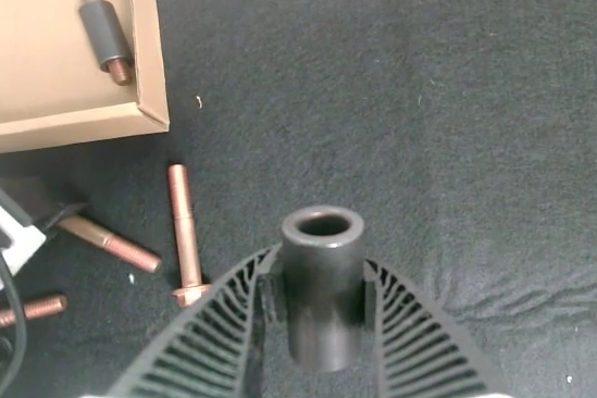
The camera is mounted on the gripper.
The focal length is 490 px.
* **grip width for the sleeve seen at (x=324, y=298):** 21 millimetres
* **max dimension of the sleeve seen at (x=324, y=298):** 43 millimetres
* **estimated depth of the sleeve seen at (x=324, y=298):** 117 millimetres
